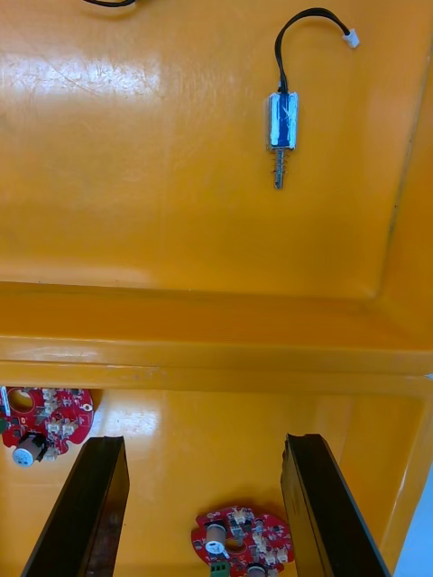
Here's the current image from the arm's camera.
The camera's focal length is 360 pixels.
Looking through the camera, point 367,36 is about 20 centimeters away.
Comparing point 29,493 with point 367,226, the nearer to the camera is point 367,226.
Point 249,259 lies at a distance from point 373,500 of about 19 centimeters.
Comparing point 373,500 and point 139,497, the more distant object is point 139,497.
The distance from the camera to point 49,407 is 25 centimeters.
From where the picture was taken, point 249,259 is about 24 centimeters away.
